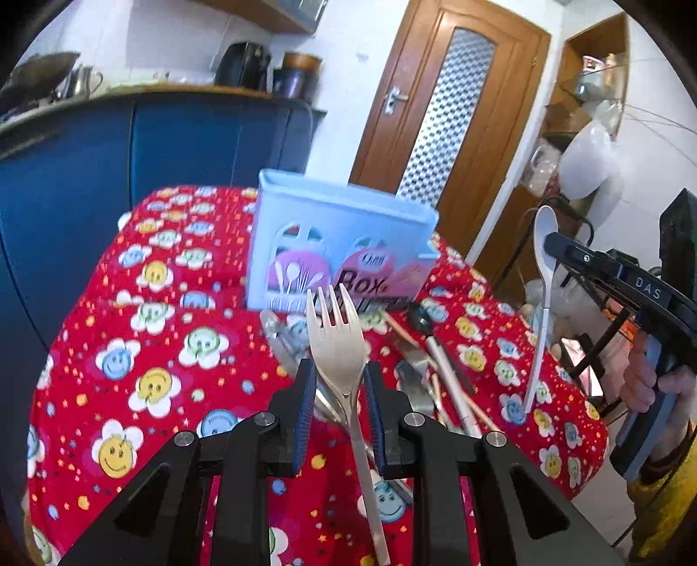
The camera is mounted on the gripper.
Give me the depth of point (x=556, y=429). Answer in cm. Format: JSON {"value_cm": 19.7}
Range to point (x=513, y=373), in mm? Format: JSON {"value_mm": 251}
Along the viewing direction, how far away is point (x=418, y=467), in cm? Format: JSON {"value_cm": 6.1}
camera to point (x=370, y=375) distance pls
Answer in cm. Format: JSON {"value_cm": 10.6}
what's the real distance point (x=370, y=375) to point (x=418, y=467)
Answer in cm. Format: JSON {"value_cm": 4.9}
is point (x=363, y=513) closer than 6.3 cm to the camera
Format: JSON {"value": false}
